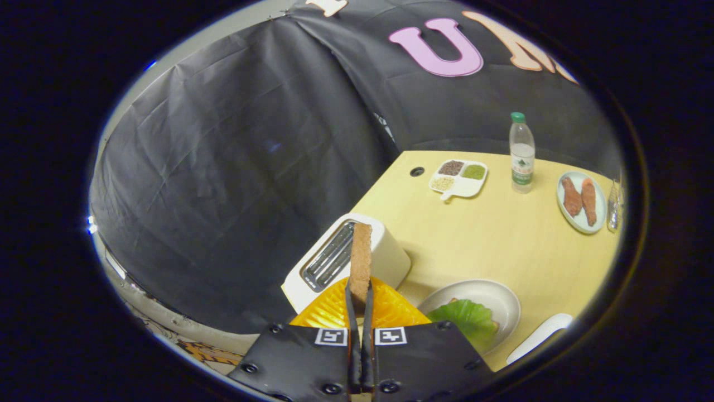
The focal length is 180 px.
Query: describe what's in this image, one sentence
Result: A gripper holds a brown slice that looks like bread near a white toaster on a light wood table, with plates of food and a clear bottle further back and black sheeting behind.
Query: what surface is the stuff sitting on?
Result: Light wooden tabletop
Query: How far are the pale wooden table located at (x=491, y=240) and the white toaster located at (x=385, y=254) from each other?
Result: 23.6 centimetres
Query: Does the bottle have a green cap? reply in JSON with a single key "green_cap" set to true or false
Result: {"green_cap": true}
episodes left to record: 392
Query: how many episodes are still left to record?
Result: There are 392 episodes left to record.
